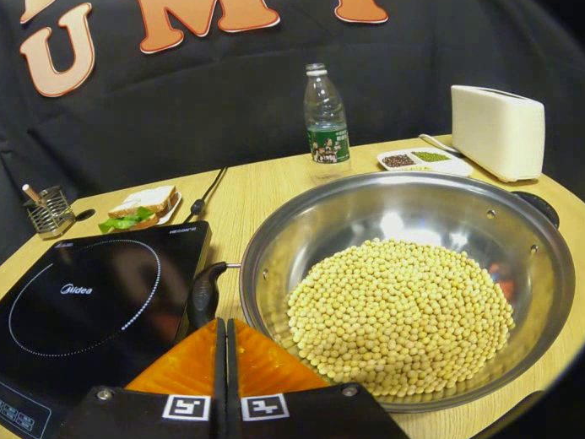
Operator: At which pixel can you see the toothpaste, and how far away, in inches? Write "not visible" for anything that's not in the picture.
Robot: not visible
